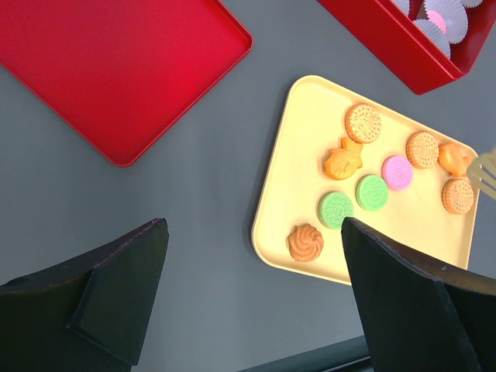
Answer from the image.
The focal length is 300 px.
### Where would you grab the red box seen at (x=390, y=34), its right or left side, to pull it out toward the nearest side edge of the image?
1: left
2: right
2

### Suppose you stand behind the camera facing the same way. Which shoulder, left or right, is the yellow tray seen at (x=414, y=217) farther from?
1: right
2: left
2

